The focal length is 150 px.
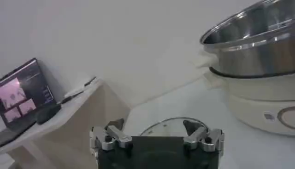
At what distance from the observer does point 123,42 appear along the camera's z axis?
2.223 ft

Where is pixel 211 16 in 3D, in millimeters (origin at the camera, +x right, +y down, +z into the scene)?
(252, -280, 601)

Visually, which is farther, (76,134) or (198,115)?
(76,134)

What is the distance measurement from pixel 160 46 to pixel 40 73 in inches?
23.83

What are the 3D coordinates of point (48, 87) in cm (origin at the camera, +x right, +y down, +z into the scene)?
(-49.6, 0.3, 75.4)

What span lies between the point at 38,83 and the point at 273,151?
36.71 inches

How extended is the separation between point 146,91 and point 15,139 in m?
0.53

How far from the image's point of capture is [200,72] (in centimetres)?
69.1

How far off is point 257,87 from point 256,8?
268 mm

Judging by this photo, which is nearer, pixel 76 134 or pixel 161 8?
pixel 161 8

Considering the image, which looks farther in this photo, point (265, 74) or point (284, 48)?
point (265, 74)

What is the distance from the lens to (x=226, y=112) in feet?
1.45

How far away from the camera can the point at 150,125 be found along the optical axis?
0.57 metres

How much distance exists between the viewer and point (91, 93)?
638 millimetres

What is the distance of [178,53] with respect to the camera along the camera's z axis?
0.67 metres

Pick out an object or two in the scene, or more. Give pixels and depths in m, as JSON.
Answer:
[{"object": "lit laptop", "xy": [25, 94], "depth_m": 0.783}]

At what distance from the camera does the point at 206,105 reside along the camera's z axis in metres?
0.51

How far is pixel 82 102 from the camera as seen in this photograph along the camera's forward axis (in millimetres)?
564
